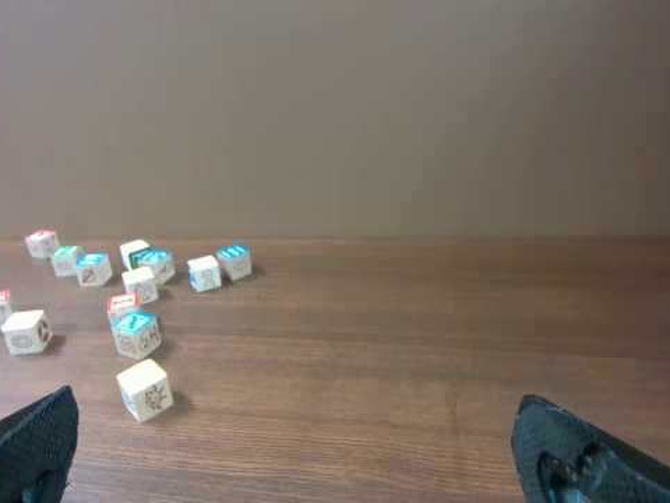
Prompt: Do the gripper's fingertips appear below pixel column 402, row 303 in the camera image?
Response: Yes.

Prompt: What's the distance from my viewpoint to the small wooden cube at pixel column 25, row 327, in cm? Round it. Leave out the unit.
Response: 43

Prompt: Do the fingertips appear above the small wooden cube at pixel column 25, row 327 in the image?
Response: No.

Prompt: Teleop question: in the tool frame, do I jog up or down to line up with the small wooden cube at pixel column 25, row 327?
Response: down

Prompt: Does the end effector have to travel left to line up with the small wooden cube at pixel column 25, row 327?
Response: Yes.

